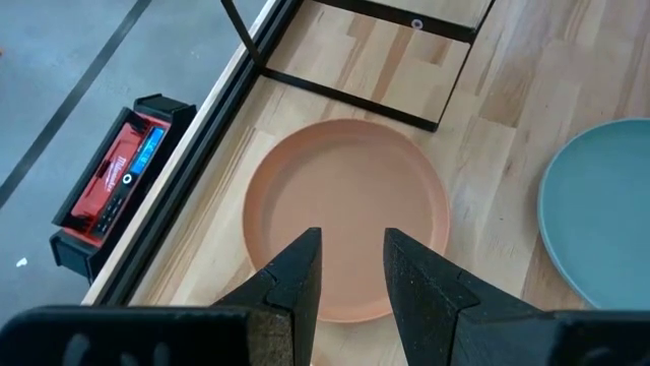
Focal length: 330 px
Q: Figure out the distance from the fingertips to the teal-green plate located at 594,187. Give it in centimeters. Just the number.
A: 29.7
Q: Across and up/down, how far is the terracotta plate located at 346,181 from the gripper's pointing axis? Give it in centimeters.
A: right 0.9, down 5.2
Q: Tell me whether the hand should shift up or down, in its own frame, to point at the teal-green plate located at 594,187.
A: down
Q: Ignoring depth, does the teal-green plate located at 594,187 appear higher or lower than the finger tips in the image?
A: higher
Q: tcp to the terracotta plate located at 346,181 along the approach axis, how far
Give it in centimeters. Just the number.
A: 21.1
